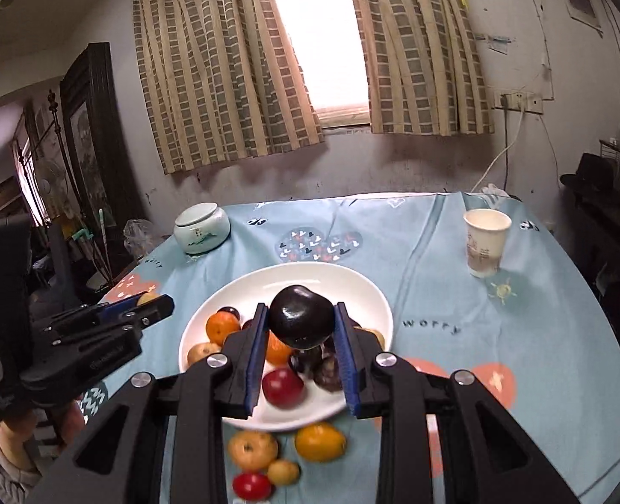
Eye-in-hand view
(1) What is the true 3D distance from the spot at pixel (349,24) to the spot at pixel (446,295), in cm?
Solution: about 102.5 cm
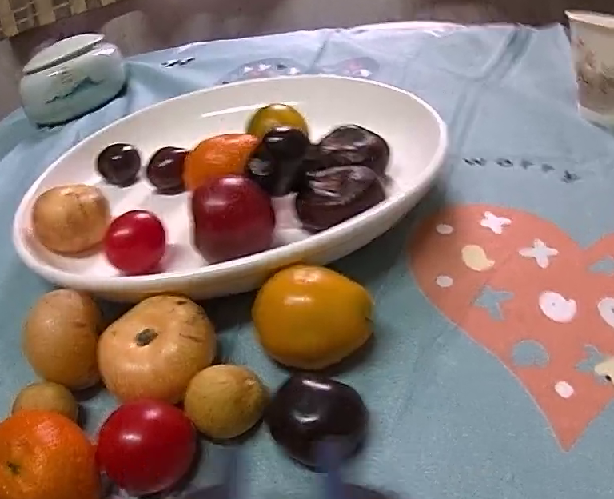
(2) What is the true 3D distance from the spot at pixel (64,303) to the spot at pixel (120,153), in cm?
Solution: about 16.4 cm
